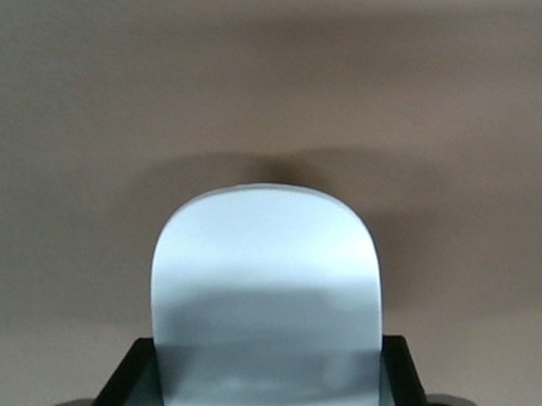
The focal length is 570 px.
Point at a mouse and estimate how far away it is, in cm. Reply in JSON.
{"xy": [268, 279], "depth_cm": 14.3}
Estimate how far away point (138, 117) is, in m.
0.155
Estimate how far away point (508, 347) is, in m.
0.192
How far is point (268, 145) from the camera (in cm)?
15.9
